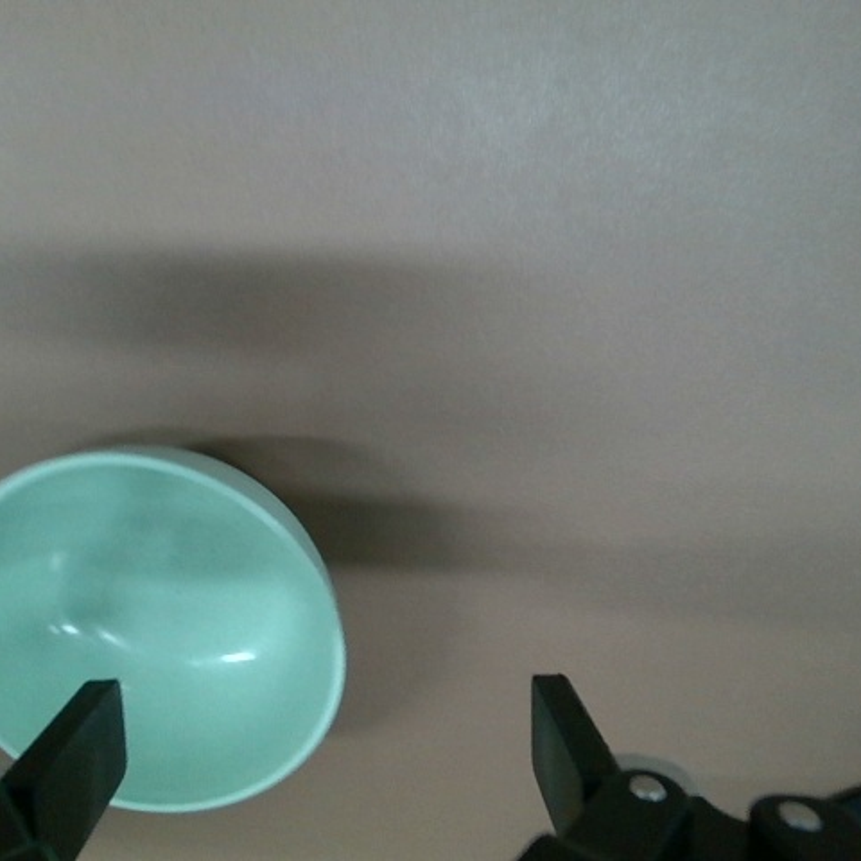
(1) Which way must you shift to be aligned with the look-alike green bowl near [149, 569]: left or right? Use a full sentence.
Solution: The look-alike green bowl is positioned to the gripper's left.
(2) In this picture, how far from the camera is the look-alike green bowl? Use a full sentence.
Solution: The z-distance from the camera to the look-alike green bowl is 27.4 cm.
